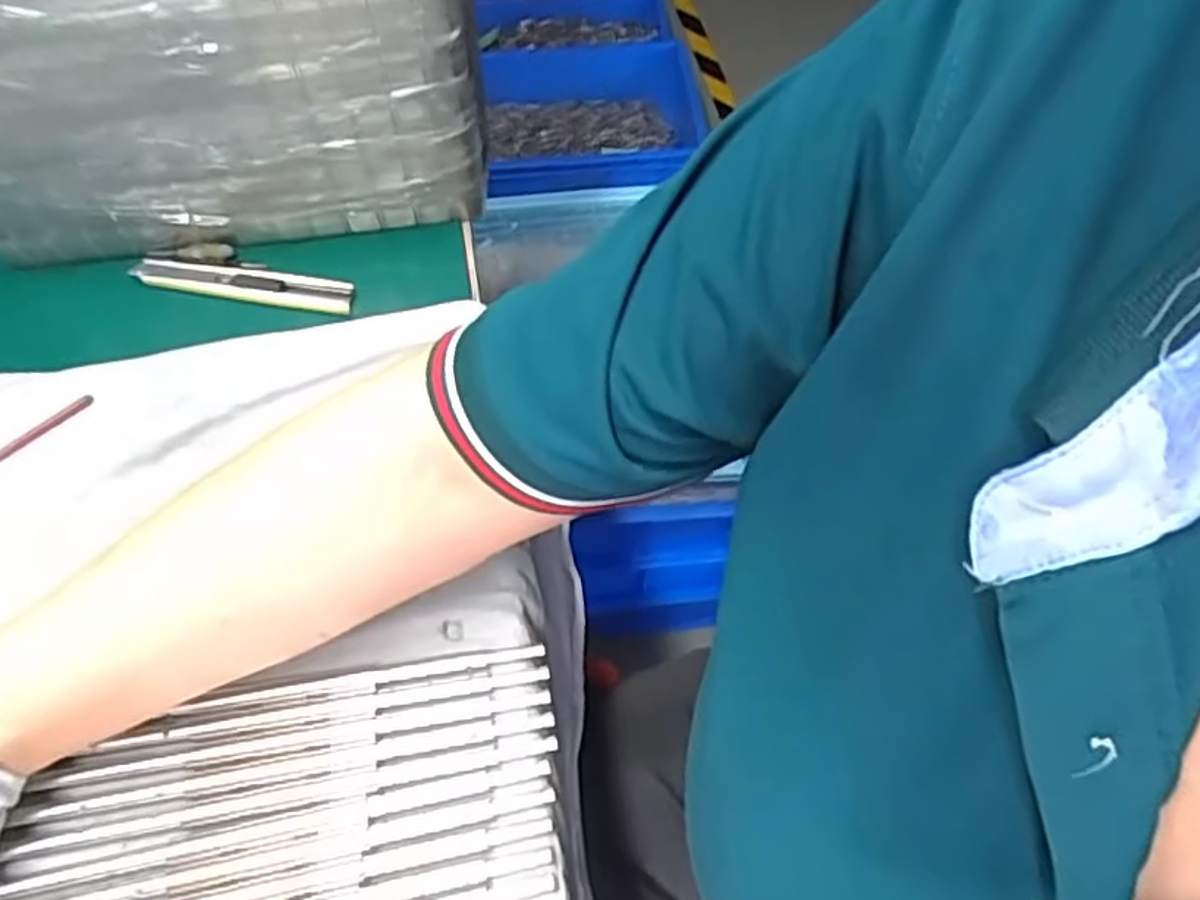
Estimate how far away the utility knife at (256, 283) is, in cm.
49.6
